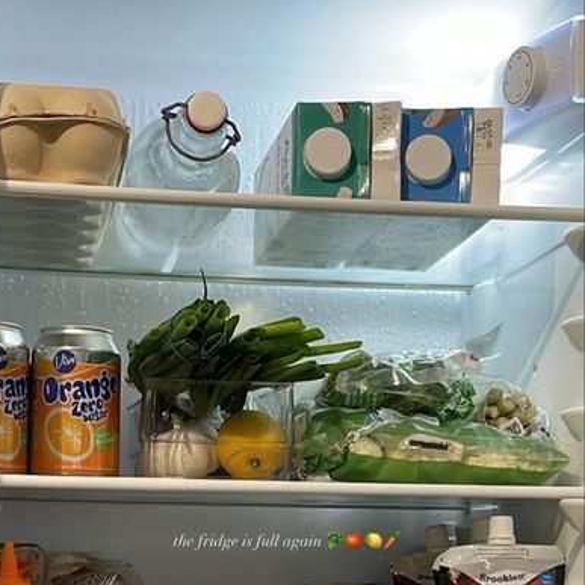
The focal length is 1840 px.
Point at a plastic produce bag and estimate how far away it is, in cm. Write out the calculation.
Position in the image: (446, 454)
Endpoints: (346, 451), (567, 460)
Size in pixels = sqrt((567 - 346)^2 + (460 - 451)^2) = 221 px
True size: about 16.4 cm
Depth = focal length * true size / size in pixels = 1840 * 16.4 / 221 = 136.5 cm
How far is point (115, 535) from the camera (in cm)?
156.1
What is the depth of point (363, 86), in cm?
156.9
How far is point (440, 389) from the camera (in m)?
1.396
